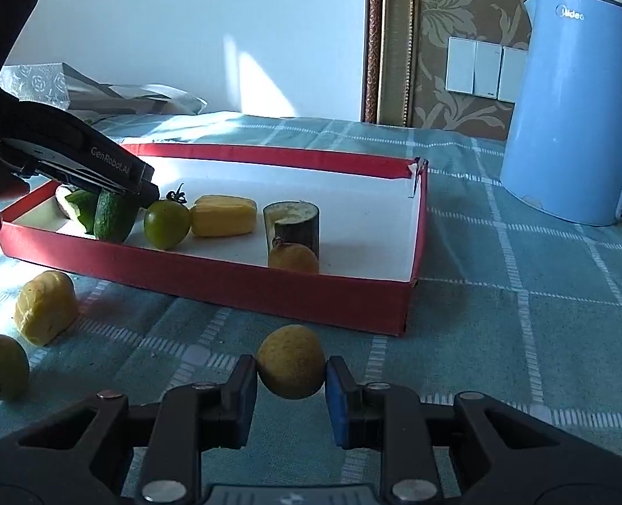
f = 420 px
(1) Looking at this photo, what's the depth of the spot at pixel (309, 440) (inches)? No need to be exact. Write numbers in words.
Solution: seven inches
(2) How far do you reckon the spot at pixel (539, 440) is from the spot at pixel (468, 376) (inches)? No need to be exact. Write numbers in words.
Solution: six inches
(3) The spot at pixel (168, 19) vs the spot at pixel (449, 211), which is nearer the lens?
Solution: the spot at pixel (449, 211)
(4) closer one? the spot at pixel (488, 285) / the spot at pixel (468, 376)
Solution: the spot at pixel (468, 376)
